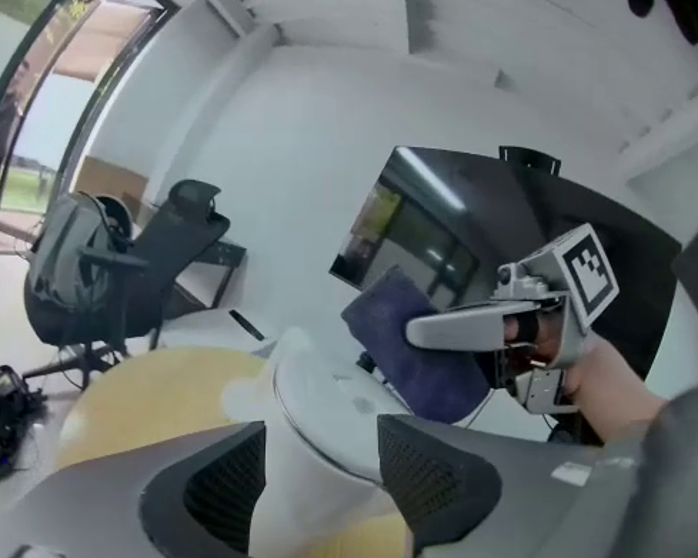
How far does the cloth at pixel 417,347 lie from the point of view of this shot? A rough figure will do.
0.17 m
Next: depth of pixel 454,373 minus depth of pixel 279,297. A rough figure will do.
-1.10 m
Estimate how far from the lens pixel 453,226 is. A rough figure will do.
0.75 m
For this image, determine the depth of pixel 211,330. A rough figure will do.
0.87 m
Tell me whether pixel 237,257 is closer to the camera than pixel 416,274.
nope
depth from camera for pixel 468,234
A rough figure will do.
0.72 m
